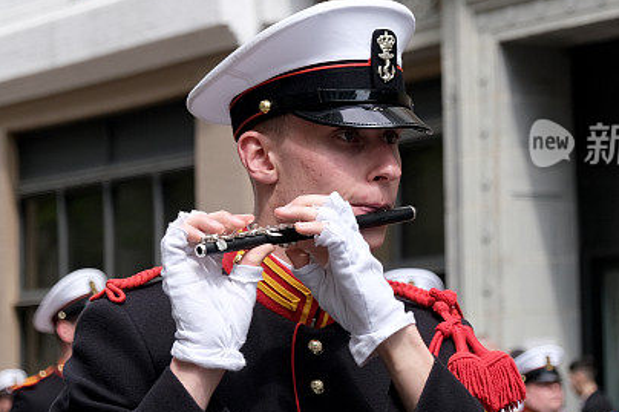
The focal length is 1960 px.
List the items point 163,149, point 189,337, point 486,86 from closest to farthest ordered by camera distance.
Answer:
point 189,337 → point 486,86 → point 163,149

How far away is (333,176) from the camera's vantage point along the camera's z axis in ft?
12.0

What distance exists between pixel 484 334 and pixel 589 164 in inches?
69.1

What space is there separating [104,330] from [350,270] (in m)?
0.61

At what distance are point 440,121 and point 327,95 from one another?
41.4ft

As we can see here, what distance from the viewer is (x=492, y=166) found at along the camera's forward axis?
598 inches

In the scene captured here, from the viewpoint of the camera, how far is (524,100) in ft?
50.4

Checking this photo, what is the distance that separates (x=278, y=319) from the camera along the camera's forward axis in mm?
3806

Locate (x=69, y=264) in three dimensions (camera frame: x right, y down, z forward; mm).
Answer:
(-2499, 607, 20375)

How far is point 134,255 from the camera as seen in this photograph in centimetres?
1934

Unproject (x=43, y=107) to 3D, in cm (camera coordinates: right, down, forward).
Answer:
(-275, -101, 2019)

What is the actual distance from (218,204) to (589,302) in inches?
140

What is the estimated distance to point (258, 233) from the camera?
11.2ft

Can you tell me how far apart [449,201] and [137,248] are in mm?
4720

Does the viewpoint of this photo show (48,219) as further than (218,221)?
Yes

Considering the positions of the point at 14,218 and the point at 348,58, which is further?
the point at 14,218

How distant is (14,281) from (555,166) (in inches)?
292

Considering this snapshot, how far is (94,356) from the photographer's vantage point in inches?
148

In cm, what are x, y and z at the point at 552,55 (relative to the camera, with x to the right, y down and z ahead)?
(193, -119, 1559)

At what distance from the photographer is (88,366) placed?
3763 mm

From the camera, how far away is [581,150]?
52.3ft

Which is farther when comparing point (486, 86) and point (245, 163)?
point (486, 86)

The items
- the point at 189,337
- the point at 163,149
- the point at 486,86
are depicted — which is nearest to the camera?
the point at 189,337
